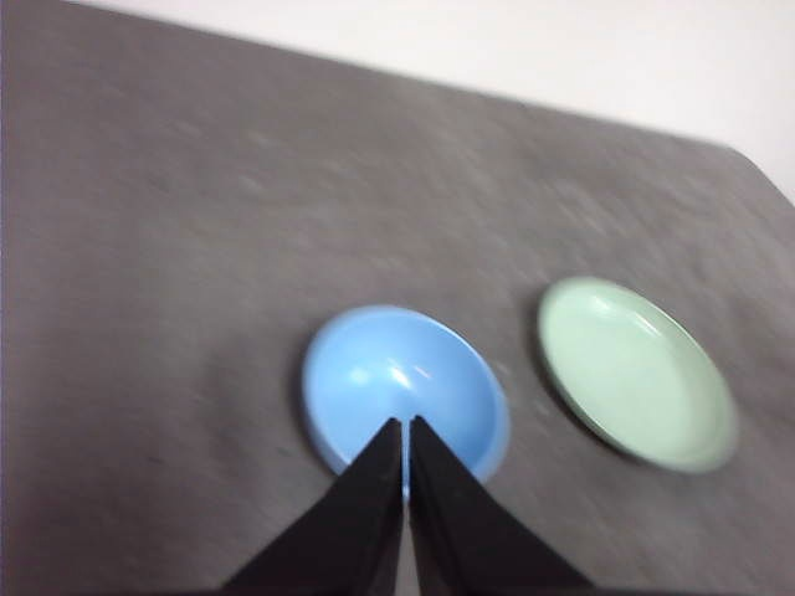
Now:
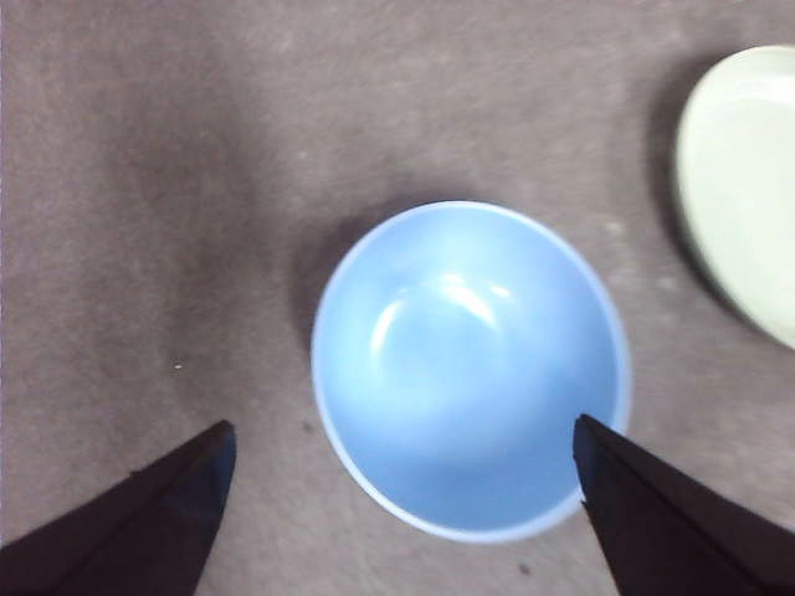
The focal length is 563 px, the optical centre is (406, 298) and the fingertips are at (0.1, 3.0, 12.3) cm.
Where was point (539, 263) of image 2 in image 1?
[451, 356]
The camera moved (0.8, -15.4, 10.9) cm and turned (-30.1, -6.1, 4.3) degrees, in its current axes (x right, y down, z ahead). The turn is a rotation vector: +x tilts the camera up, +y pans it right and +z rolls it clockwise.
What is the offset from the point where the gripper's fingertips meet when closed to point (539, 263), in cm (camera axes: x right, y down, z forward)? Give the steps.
Match in image 1: (451, 356)
Lens distortion: small
Corrected for the turn = (451, 356) rotated by (30.1, 6.1, -4.3) degrees = (513, 36)
Disparity in y = 36 - 263 = -227 px
Pixels from centre = 36 - 298 = -262 px
Depth = (focal length · move down - pixels from centre · move ahead) / disparity = (563 · (-15.4) - (-262) · 10.9) / (-227) = (-8670.2 - (-2855.8)) / (-227) = -5814.4 / (-227) = 25.6 cm
Right of the camera = (x - centre x) · depth / focal length = (539 - 406) · 25.6 / 563 = 6.0 cm
Down from the camera = (y - centre y) · depth / focal length = (263 - 298) · 25.6 / 563 = -1.6 cm
Offset = (right, down, depth) - fingertips = (6.0, -1.6, 25.6) - (0.1, 3.0, 12.3) = (5.9, -4.6, 13.3) cm
Between the fingers? no
